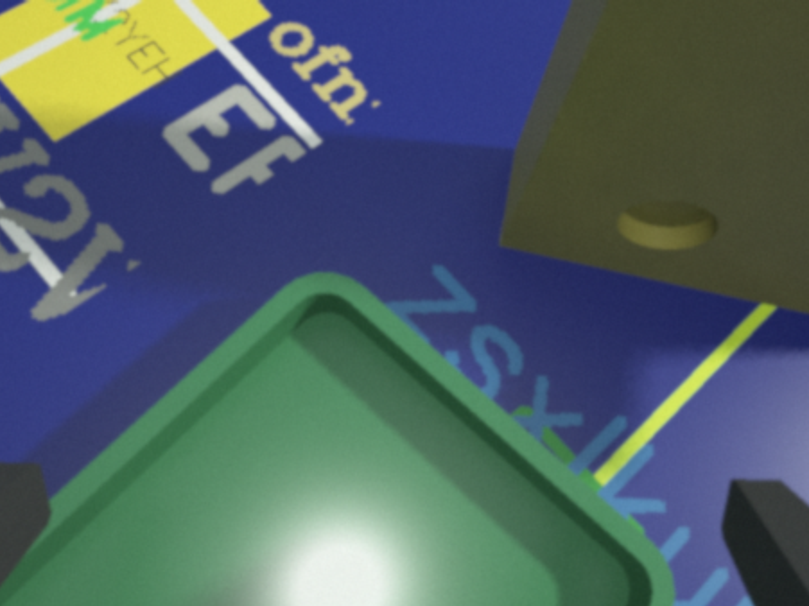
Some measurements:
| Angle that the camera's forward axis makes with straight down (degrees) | 21 |
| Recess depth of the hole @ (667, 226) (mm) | 6 |
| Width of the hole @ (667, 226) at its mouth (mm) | 21 |
